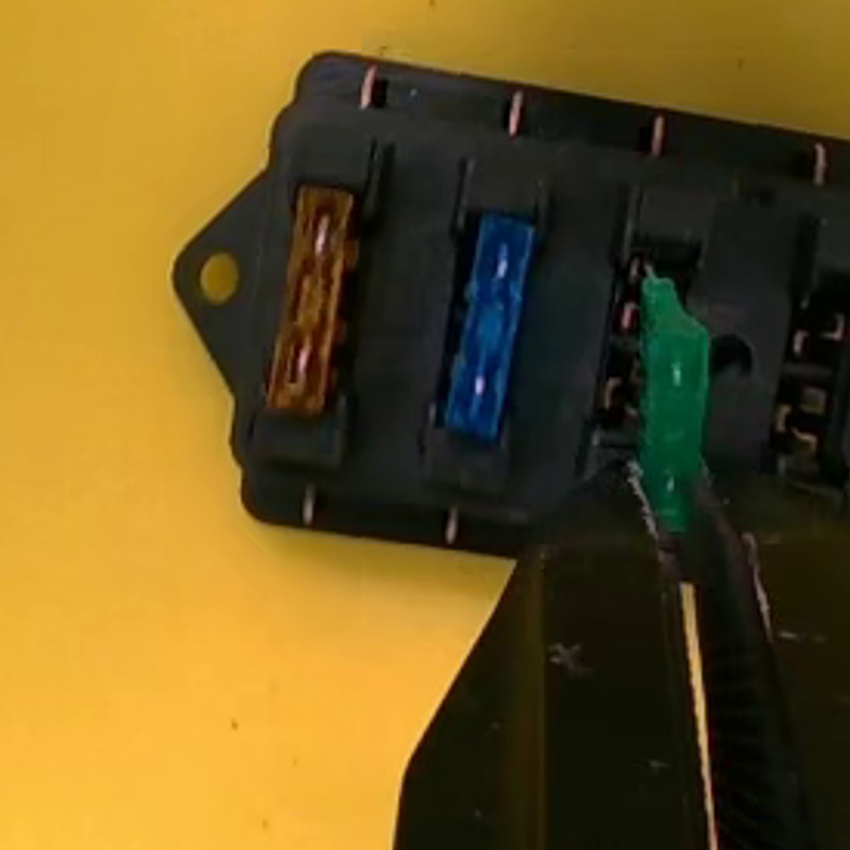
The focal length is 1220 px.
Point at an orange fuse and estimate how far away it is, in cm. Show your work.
Pixel: (316, 298)
Endpoints: (296, 415), (331, 189)
Size in pixels = √((331 − 296)² + (415 − 189)²) = 229 px
True size ≈ 2.1 cm
Distance = focal length × true size / size in pixels = 1220 × 2.1 / 229 = 11.2 cm
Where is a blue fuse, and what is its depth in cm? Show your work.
Pixel: (483, 323)
Endpoints: (468, 436), (509, 214)
Size in pixels = √((509 − 468)² + (436 − 214)²) = 226 px
True size ≈ 2.1 cm
Distance = focal length × true size / size in pixels = 1220 × 2.1 / 226 = 11.3 cm
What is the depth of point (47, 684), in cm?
13.8
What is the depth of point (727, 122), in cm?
13.5
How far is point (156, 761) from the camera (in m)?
0.14
